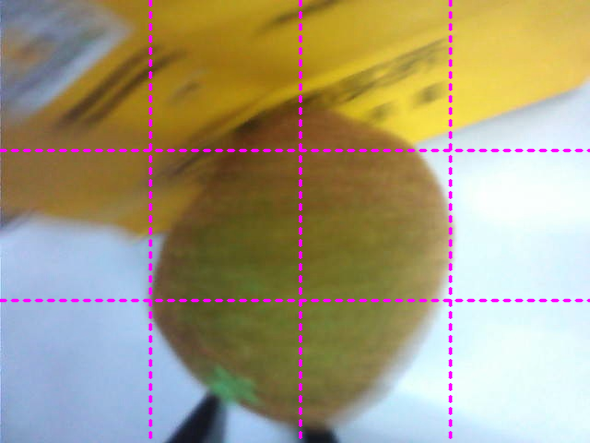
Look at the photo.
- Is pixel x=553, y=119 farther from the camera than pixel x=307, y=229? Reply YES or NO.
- YES
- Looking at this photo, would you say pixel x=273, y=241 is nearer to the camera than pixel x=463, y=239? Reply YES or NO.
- YES
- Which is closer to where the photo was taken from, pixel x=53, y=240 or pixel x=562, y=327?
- Pixel x=562, y=327
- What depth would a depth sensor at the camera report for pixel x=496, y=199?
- 12.0 cm
